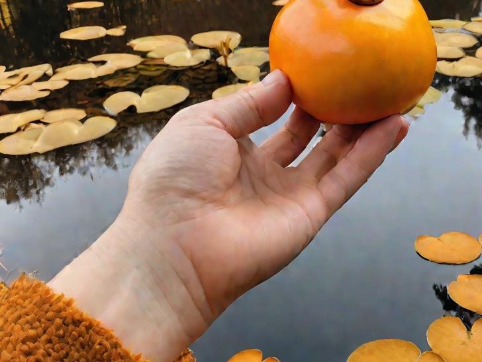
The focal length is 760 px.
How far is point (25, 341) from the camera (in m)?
0.273
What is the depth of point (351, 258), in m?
0.433
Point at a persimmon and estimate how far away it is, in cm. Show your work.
Pixel: (355, 48)
Edge pixels: (271, 32), (434, 64)
Apparent span = sqrt((434 - 271)**2 + (64 - 32)**2) = 166 px
Real span ~ 7.8 cm
Distance from the camera = focal length * real span / apparent span = 760 * 7.8 / 166 = 35.7 cm
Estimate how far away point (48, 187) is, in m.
0.503
